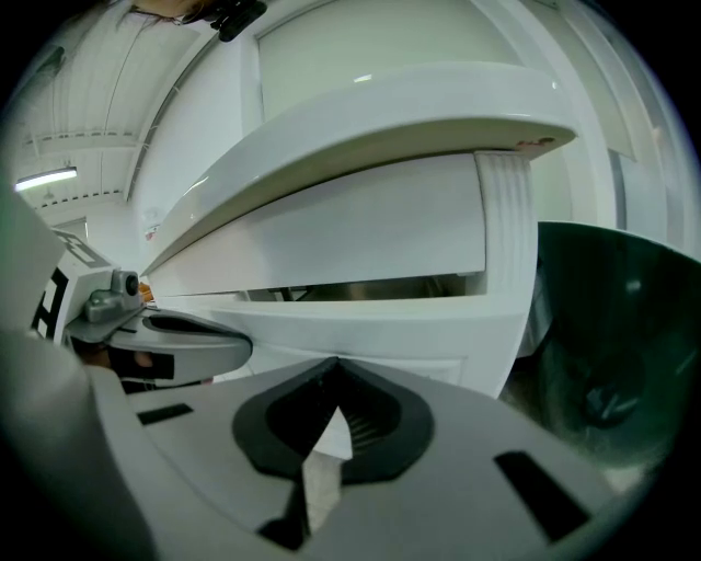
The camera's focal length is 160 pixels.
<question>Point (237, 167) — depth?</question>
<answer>Around 0.098 m.</answer>
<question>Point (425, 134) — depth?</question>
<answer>Around 0.068 m.</answer>
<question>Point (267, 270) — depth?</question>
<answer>Around 0.166 m.</answer>
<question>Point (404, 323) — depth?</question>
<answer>Around 0.098 m.</answer>
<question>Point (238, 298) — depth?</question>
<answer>Around 0.208 m.</answer>
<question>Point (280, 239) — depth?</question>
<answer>Around 0.148 m.</answer>
